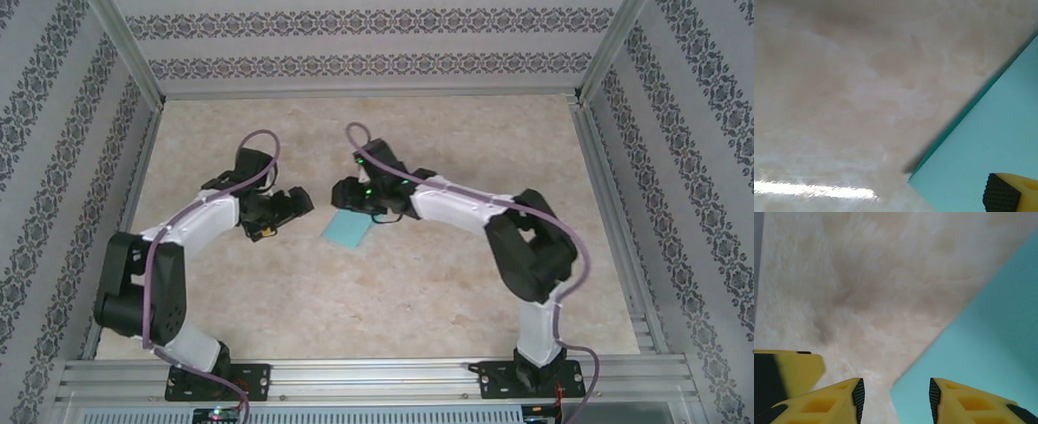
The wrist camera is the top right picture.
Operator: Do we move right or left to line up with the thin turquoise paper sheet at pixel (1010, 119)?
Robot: right
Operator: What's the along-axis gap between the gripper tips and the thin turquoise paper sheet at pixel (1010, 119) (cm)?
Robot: 10.0 cm
